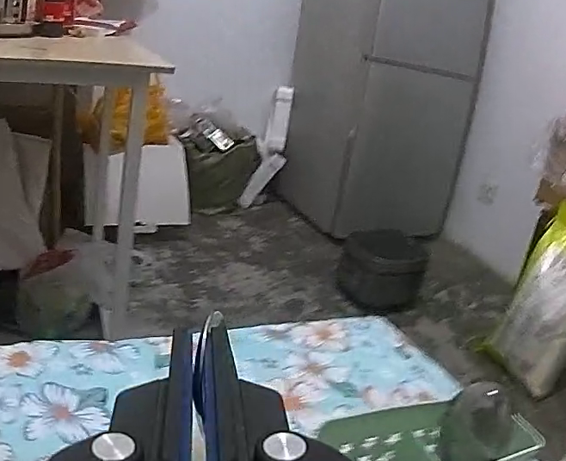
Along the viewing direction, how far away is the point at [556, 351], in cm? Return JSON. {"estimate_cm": 136.4}
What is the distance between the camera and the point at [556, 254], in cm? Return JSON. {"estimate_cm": 144.7}
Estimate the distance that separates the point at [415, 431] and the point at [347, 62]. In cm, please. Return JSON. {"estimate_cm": 187.5}
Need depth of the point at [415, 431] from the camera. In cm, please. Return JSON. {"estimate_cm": 31.8}
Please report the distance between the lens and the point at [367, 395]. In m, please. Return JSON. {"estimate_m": 0.501}
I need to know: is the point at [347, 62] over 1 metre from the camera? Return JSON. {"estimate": true}
